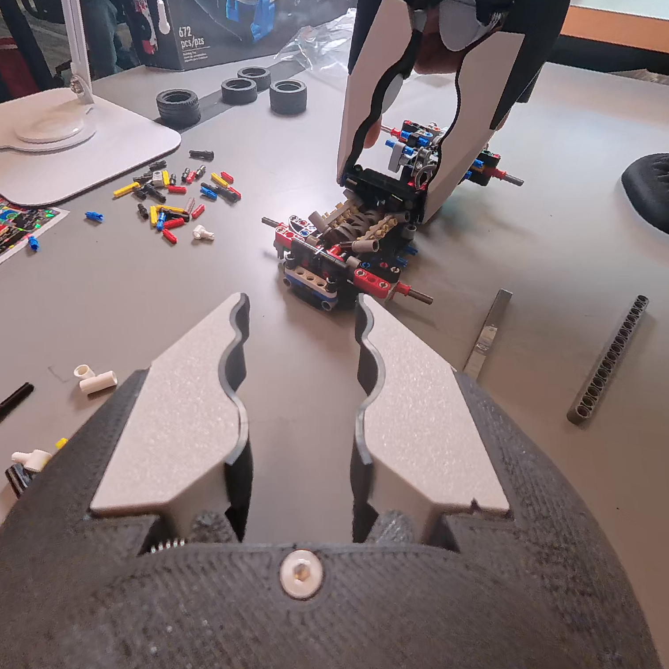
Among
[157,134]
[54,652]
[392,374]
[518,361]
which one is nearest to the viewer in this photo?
[54,652]

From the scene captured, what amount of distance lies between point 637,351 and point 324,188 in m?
0.254

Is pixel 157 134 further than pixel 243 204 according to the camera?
Yes

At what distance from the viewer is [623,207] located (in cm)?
33.8

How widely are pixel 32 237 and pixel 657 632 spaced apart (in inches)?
15.68

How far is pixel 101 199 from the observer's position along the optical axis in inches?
11.05

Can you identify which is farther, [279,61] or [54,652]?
[279,61]

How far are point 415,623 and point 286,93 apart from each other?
46.5 cm

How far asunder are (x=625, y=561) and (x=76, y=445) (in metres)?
0.210

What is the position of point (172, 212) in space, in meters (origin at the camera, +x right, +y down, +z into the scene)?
(-0.132, -0.097, 0.271)

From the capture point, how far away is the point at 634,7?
55.5 cm

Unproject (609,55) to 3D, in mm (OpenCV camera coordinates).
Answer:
(418, -433, 590)

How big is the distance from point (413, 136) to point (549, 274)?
0.156 meters

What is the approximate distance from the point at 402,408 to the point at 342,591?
42 mm

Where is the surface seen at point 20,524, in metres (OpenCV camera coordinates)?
(-0.053, 0.032, 0.055)

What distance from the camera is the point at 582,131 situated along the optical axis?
43.2 cm

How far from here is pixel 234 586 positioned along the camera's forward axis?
48mm

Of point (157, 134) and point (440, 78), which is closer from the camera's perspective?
point (157, 134)

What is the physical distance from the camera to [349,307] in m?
0.234

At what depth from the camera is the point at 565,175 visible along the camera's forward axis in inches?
14.41

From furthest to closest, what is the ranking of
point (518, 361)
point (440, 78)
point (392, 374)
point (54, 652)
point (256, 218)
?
point (440, 78) → point (256, 218) → point (518, 361) → point (392, 374) → point (54, 652)

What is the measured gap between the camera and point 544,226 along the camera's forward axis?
31.0 cm

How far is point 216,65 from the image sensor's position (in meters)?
0.491
